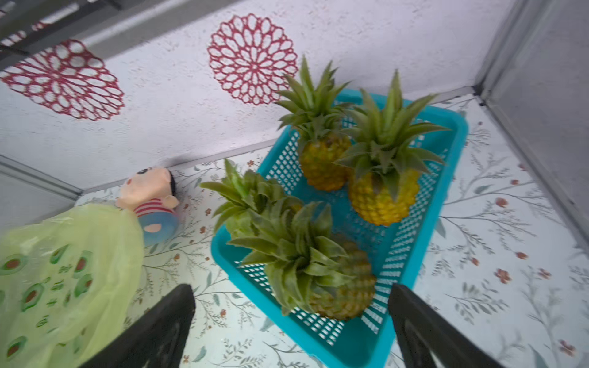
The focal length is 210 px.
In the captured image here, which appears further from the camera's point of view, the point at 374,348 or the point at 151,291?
the point at 151,291

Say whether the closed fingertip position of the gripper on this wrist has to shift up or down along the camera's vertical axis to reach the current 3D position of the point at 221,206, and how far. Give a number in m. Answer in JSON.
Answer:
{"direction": "up", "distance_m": 0.020}

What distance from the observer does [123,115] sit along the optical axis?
1.564 feet

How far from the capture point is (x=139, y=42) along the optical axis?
35.9 centimetres

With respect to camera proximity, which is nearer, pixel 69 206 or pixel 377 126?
pixel 377 126

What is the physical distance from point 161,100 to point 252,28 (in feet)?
0.831

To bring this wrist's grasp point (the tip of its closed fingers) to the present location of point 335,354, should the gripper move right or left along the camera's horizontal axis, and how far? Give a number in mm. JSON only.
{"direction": "right", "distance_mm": 45}

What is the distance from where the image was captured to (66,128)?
494 mm

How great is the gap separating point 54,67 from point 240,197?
46.5 cm

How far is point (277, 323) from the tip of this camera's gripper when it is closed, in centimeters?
18.5

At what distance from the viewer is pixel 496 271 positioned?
0.288 m

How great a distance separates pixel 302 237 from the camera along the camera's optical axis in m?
0.193

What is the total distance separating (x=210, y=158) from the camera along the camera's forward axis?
0.574 metres

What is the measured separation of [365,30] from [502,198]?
34.6 centimetres

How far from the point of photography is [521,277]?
0.278m

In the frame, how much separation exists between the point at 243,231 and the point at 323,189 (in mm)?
203

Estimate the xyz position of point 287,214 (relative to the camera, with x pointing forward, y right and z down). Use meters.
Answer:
(0.206, -0.004, 0.032)

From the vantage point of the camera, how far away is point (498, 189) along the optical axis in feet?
1.088

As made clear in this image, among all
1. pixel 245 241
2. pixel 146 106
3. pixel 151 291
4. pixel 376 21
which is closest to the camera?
pixel 245 241

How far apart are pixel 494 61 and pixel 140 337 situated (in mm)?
615

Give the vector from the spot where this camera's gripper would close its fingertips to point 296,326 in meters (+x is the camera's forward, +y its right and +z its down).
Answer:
(0.141, 0.005, 0.105)

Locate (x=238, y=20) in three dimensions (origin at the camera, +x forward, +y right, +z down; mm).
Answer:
(344, -90, -249)

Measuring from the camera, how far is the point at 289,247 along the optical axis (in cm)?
19.1

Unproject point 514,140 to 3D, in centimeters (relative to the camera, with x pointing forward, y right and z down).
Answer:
(38.4, 41.7, -6.8)

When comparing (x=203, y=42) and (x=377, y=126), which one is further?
(x=203, y=42)

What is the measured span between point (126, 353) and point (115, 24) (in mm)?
464

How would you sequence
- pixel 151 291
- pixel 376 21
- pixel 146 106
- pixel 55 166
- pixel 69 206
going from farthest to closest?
pixel 69 206
pixel 55 166
pixel 146 106
pixel 151 291
pixel 376 21
